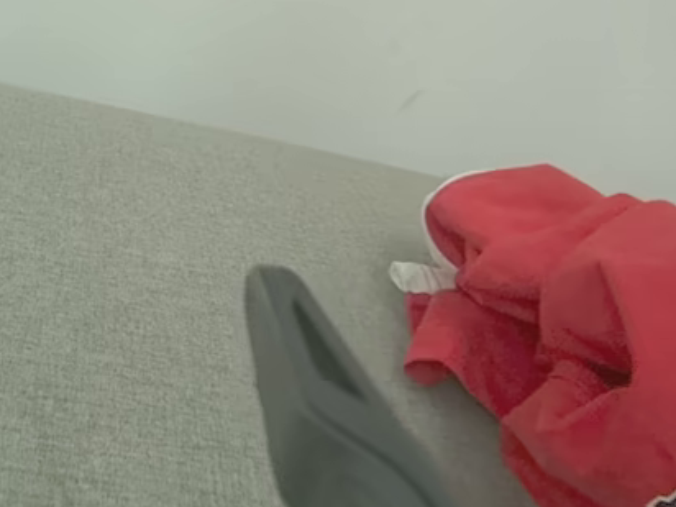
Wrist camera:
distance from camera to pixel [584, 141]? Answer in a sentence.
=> The distance between the camera and pixel [584, 141] comes out to 71.5 centimeters.
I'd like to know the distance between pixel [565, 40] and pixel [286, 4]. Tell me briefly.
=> Between pixel [565, 40] and pixel [286, 4], the distance is 21.2 centimeters.
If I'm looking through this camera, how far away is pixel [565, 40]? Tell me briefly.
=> The camera sees pixel [565, 40] at a depth of 66.6 centimeters.
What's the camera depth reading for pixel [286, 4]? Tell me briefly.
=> Pixel [286, 4] lies at roughly 59.1 centimeters from the camera.
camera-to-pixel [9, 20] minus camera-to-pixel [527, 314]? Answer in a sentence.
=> Taking pixel [527, 314] as the reference, pixel [9, 20] is farther away by 26.5 centimeters.
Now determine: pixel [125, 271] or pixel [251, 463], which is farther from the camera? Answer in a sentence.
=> Between pixel [125, 271] and pixel [251, 463], the object deeper in the scene is pixel [125, 271].
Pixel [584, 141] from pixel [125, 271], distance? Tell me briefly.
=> The distance separating pixel [584, 141] and pixel [125, 271] is roughly 51.7 centimeters.
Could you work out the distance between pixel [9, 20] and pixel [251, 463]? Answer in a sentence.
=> Measured point to point, pixel [9, 20] and pixel [251, 463] are 43.2 centimeters apart.
